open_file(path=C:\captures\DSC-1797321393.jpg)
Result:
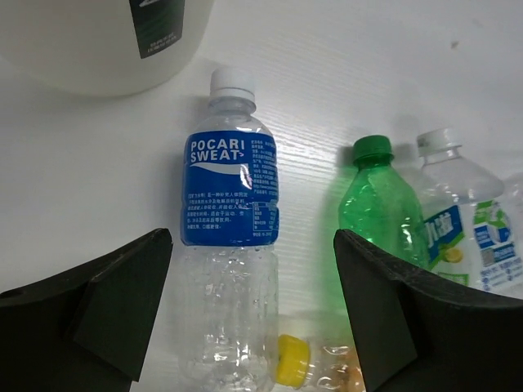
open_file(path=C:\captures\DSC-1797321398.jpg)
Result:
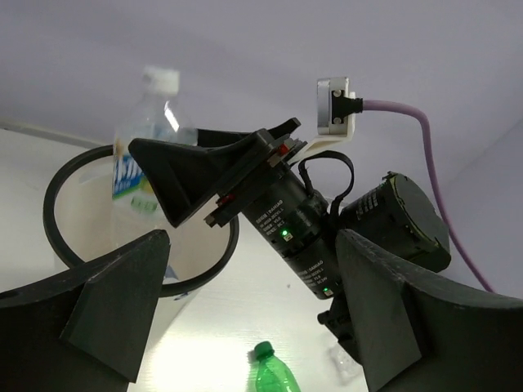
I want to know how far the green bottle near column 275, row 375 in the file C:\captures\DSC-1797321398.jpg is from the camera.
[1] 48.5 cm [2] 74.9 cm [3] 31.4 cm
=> [1]
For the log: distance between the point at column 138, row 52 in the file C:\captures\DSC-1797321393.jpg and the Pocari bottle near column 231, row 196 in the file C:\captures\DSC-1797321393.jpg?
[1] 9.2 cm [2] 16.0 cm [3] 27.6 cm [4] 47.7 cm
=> [1]
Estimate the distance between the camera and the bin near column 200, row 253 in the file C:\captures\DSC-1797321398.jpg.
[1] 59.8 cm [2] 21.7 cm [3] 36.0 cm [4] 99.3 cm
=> [3]
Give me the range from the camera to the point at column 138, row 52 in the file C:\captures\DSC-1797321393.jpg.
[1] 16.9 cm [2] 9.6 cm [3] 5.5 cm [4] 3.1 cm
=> [1]
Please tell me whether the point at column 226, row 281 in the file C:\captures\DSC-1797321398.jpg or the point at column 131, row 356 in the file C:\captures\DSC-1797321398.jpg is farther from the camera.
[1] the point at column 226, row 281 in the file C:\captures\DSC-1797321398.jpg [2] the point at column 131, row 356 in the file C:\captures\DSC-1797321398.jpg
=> [1]
